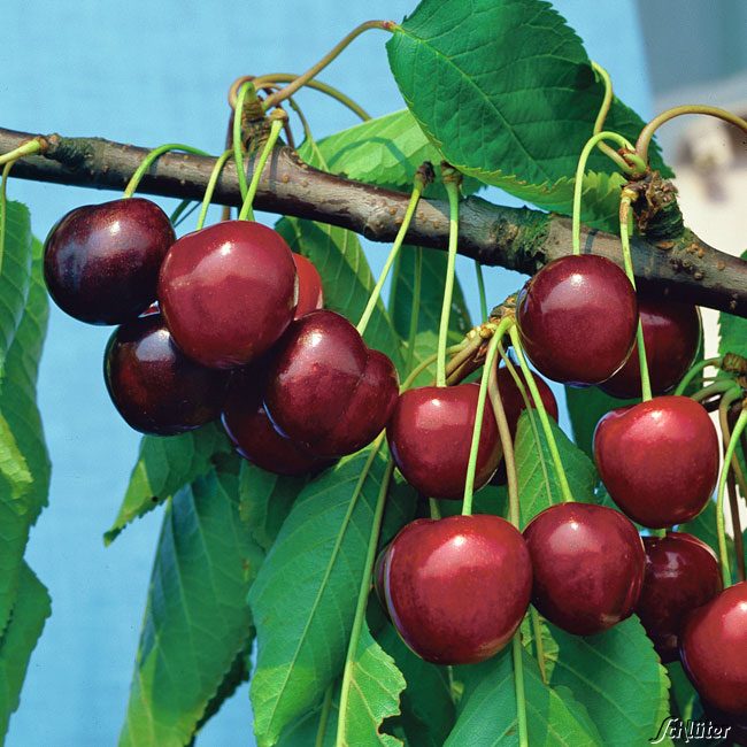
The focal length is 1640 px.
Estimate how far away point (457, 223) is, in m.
0.304
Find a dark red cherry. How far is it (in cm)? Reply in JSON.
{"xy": [457, 586], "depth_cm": 25.6}
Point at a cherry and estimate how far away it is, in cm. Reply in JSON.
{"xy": [228, 292], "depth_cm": 27.0}
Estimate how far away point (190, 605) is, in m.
0.365
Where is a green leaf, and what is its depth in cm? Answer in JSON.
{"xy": [314, 588], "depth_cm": 29.7}
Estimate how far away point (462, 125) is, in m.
0.312
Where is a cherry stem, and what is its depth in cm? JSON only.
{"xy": [449, 272], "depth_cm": 29.3}
